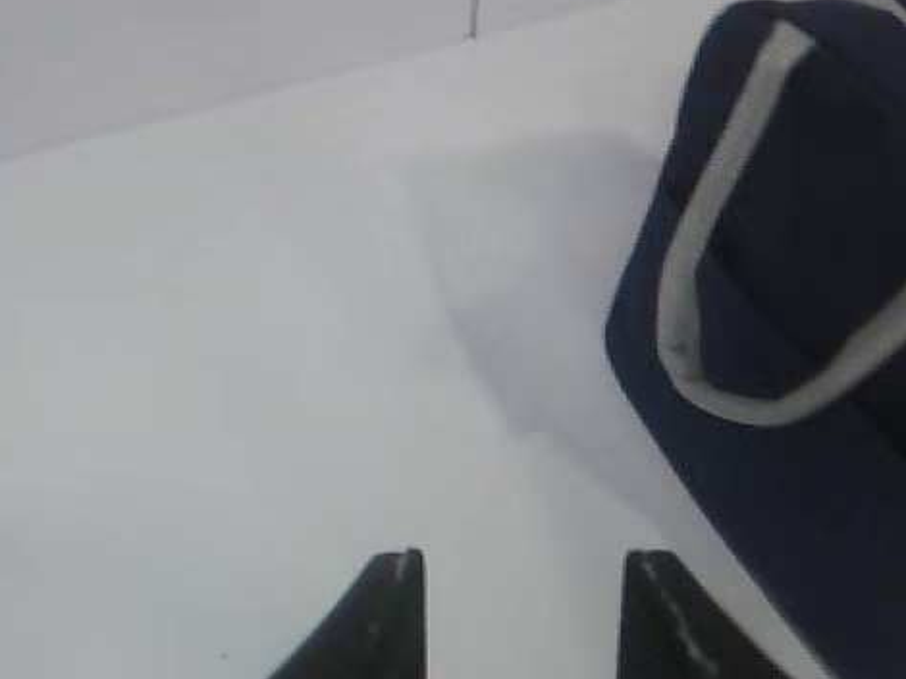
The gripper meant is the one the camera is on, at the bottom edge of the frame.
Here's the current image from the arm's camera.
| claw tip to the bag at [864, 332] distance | 22.9 centimetres |
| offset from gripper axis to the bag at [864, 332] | right: 11.3 centimetres / down: 2.5 centimetres |
